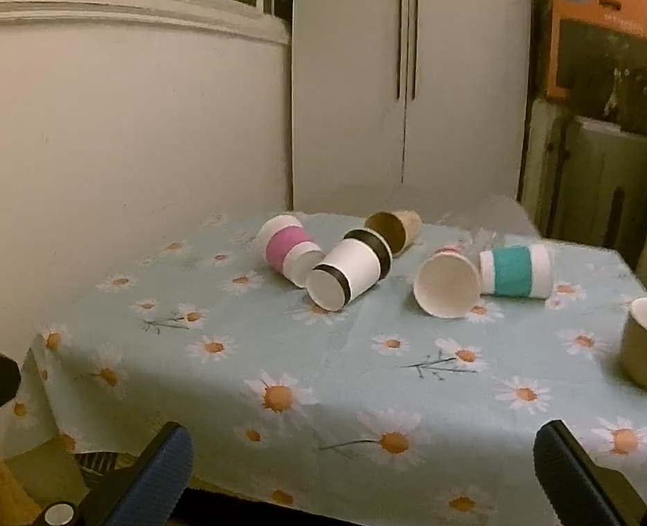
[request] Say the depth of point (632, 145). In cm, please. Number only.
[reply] 99.9
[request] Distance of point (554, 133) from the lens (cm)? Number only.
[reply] 126.9
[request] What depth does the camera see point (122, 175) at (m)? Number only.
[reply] 0.963
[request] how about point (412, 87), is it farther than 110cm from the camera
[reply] Yes
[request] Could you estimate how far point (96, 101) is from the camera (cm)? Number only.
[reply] 83.1
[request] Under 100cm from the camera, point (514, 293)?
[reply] Yes
